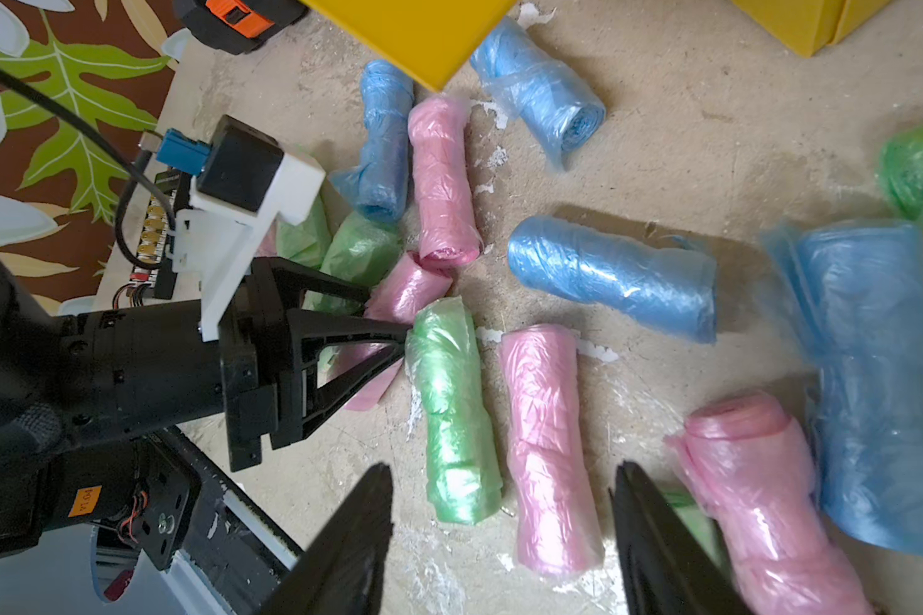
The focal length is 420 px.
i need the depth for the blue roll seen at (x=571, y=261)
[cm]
Approximately 20.5 cm
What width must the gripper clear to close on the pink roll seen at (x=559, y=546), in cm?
Approximately 3.5 cm
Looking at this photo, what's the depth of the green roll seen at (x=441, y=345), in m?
Approximately 0.237 m
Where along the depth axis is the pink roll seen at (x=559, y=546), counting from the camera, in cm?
Approximately 18.5 cm
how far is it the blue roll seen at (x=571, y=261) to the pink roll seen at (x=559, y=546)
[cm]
Approximately 11.8 cm
